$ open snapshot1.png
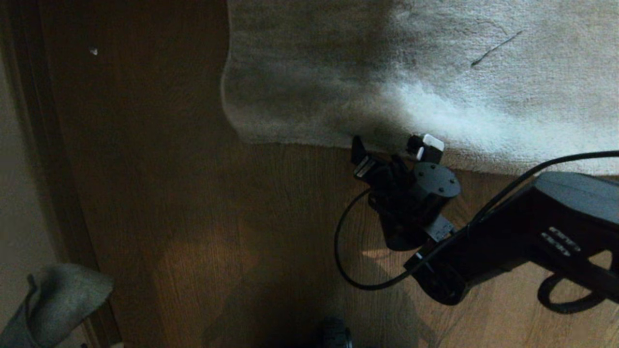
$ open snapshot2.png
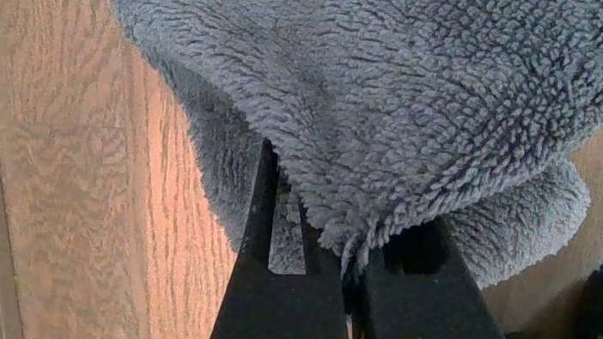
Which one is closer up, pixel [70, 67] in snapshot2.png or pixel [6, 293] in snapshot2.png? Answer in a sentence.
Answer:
Checking pixel [70, 67] in snapshot2.png against pixel [6, 293] in snapshot2.png, the one with less depth is pixel [70, 67] in snapshot2.png.
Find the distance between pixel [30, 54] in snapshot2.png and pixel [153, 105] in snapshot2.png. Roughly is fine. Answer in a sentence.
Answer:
The distance of pixel [30, 54] in snapshot2.png from pixel [153, 105] in snapshot2.png is about 111 mm.
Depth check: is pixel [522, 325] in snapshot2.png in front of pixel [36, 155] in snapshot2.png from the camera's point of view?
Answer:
no
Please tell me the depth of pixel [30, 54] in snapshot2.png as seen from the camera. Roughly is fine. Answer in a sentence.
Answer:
The z-distance from the camera to pixel [30, 54] in snapshot2.png is 462 mm.
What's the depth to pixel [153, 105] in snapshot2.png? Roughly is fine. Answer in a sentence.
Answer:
Measured from the camera, pixel [153, 105] in snapshot2.png is 490 mm away.
